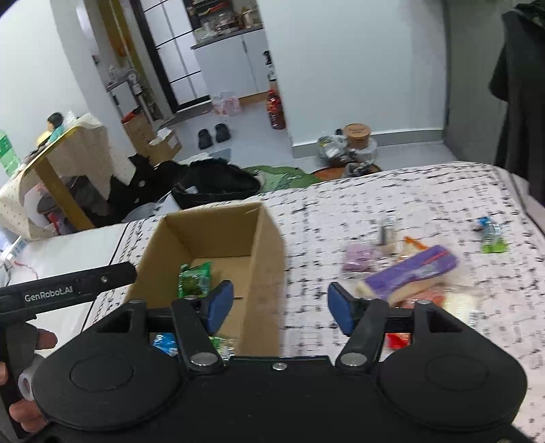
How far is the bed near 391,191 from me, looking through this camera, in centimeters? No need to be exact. 38 centimeters
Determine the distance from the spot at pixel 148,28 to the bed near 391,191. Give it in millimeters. 3303 millimeters
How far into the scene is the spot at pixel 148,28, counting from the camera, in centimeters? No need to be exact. 203 centimeters
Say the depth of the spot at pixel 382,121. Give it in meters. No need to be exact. 1.26 meters
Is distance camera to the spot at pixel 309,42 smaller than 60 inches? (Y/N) Y
